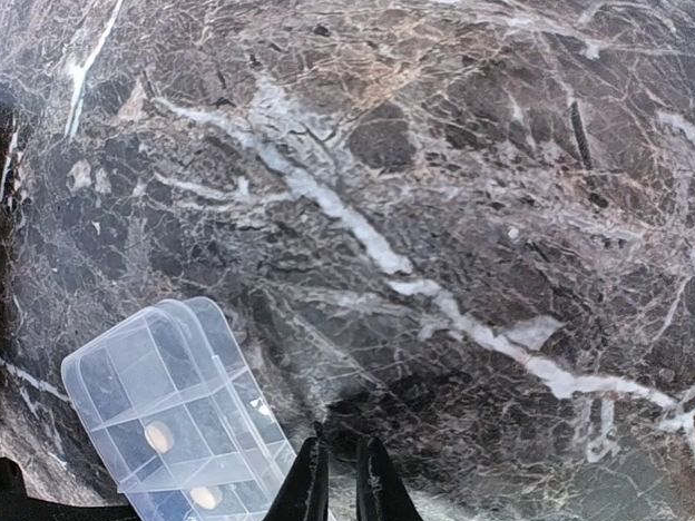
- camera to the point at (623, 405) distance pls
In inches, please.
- 3.1 inches
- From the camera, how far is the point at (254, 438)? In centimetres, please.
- 10.2 centimetres
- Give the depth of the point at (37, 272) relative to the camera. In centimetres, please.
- 12.8 centimetres
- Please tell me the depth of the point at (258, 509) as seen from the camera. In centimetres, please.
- 10.5 centimetres
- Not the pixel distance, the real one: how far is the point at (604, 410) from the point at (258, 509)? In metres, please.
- 0.109 metres
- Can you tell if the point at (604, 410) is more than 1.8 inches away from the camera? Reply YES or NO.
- YES
